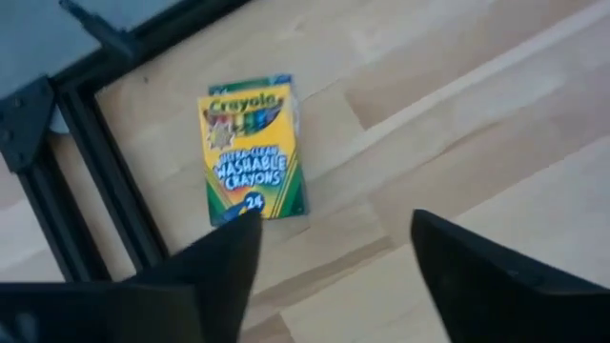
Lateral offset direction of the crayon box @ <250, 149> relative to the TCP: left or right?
From what I can see, left.
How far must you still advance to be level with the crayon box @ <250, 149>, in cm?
Approx. 12.1 cm.
